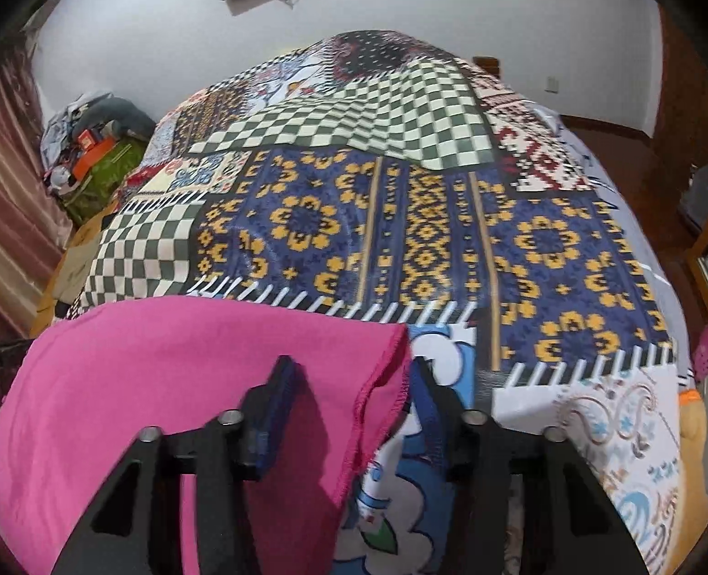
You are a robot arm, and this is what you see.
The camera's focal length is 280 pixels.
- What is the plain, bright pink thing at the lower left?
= A piece of pink fabric
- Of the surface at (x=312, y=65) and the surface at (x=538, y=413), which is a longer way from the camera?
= surface at (x=312, y=65)
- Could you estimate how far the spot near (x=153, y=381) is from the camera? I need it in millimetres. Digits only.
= 101
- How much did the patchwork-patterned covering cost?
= I can't tell its price from the photo.
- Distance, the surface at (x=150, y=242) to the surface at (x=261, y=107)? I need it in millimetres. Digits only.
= 311
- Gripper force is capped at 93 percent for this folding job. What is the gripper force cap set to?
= 93 percent
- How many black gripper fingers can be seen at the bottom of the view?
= There are two black gripper fingers.
